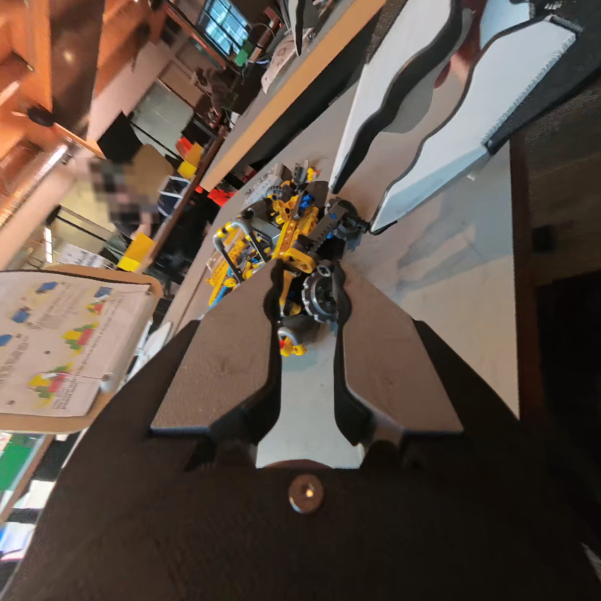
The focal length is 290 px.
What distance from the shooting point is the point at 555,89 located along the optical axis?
0.100 meters

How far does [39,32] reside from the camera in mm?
4082

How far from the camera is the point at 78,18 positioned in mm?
3832

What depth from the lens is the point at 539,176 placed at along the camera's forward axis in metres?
0.873

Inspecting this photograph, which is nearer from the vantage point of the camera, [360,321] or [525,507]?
[525,507]

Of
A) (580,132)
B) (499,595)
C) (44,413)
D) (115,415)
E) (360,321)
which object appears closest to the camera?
(499,595)

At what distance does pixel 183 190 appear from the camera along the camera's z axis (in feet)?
6.340

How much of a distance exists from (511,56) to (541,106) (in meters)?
0.024

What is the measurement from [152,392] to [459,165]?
146 mm

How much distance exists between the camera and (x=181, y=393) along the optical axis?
0.073 meters

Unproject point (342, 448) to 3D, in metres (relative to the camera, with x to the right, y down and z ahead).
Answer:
(0.025, 0.087, 0.174)

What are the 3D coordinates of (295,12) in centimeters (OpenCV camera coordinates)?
(-0.7, -47.3, 46.1)

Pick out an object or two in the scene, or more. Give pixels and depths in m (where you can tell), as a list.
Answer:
- table (450, 300): 0.162 m
- yellow brick vehicle (263, 244)

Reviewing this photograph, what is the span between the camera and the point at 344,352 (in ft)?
0.270

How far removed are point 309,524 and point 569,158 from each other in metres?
1.206

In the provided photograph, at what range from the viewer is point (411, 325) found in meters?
0.092

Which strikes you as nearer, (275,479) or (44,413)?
(275,479)

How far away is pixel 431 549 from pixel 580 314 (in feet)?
0.883
